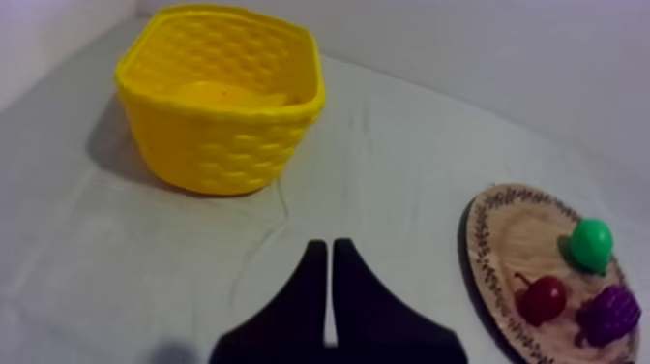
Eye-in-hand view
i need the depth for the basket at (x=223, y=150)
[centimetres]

31.2 centimetres

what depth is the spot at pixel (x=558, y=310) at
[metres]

0.325 metres

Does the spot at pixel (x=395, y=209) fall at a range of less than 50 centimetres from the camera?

yes

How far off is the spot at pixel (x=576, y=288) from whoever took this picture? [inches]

15.8 inches

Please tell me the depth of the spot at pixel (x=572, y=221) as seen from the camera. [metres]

0.494 metres

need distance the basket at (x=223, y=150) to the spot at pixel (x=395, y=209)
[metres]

0.211 metres

